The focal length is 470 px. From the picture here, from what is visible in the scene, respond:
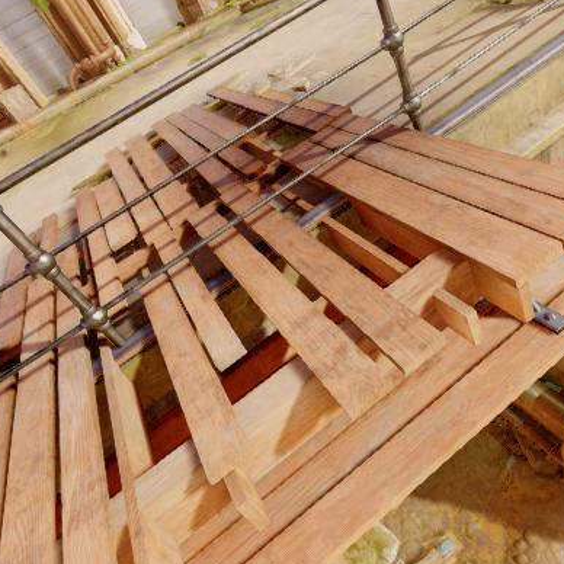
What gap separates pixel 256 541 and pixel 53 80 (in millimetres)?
12525

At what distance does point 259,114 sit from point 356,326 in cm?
294

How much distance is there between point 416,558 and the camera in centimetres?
723

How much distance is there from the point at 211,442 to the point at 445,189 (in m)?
1.43

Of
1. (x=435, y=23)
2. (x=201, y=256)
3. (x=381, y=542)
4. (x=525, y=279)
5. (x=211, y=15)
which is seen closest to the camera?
(x=525, y=279)

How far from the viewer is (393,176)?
232cm

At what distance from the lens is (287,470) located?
7.59 ft

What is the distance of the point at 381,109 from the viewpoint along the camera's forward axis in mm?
3246

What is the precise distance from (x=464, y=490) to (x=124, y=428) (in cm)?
711

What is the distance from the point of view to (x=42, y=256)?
6.77ft

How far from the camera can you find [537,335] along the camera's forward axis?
2198 millimetres

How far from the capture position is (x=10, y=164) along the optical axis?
8.08m

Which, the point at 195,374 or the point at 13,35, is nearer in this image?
the point at 195,374

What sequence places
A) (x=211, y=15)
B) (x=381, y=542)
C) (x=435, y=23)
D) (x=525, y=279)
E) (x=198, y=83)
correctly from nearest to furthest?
(x=525, y=279) < (x=435, y=23) < (x=198, y=83) < (x=381, y=542) < (x=211, y=15)

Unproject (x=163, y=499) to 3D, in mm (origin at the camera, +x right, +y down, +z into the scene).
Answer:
(-391, 717, 1645)

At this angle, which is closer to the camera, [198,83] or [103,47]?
[198,83]

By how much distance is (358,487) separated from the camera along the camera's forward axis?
2.09 meters

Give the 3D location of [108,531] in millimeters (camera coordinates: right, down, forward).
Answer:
(-551, 789, 1593)

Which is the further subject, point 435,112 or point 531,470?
point 531,470

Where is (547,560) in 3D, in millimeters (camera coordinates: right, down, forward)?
(3569, 3695, 6396)

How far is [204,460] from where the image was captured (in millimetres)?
1606

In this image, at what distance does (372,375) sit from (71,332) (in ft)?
4.95

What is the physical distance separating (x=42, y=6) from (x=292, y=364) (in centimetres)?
1207
